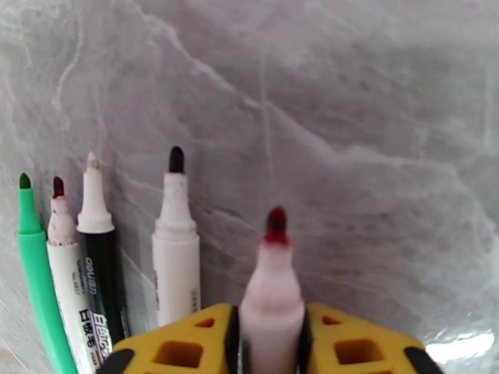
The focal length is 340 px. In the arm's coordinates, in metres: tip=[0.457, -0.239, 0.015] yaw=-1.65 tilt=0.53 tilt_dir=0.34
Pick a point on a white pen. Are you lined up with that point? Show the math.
White pen: at (175, 237)
Where the gripper would land: (279, 316)
Error right in the picture ≈ -0.029 m
Error up in the picture ≈ 0.024 m
Picture right, in the arm's axes = (cos(yaw), sin(yaw)) = (cos(-1.65), sin(-1.65)) = (-0.079, -0.997)
Picture up, in the arm's axes = (-sin(yaw), cos(yaw)) = (0.997, -0.079)
Move = error right * picture right + error up * picture up = -0.029 * (-0.079, -0.997) + 0.024 * (0.997, -0.079) = (0.026, 0.027) m
Target = tip + move = (0.457, -0.239) + (0.026, 0.027) = (0.483, -0.212) m
Distance to move = sqrt(0.026^2 + 0.027^2) = 0.037 m
Lined up (within 0.02 m)? 0.037 >= 0.02, so no
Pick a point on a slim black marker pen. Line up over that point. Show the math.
Slim black marker pen: at (102, 262)
Where the gripper would land: (279, 316)
Error right in the picture ≈ -0.060 m
Error up in the picture ≈ 0.010 m
Picture right, in the arm's axes = (cos(yaw), sin(yaw)) = (cos(-1.65), sin(-1.65)) = (-0.079, -0.997)
Picture up, in the arm's axes = (-sin(yaw), cos(yaw)) = (0.997, -0.079)
Move = error right * picture right + error up * picture up = -0.060 * (-0.079, -0.997) + 0.010 * (0.997, -0.079) = (0.015, 0.059) m
Target = tip + move = (0.457, -0.239) + (0.015, 0.059) = (0.472, -0.180) m
Distance to move = sqrt(0.015^2 + 0.059^2) = 0.061 m
Lined up to begin with (within 0.02 m)? 0.061 >= 0.02, so no
